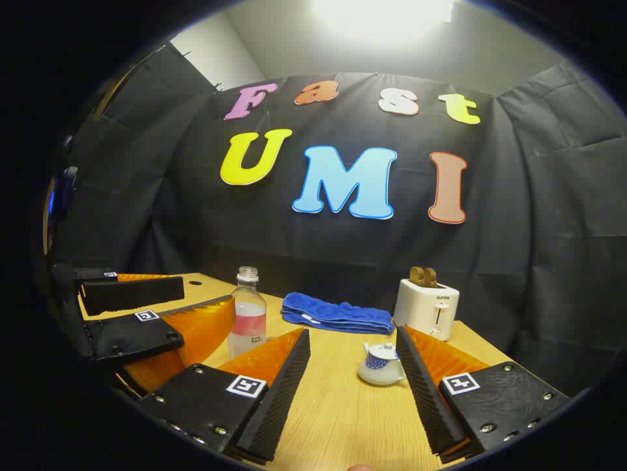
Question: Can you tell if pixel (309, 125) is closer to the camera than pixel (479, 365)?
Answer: Nope.

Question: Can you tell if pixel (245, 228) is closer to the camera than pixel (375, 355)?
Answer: Nope.

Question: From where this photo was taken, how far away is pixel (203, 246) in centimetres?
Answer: 76.5

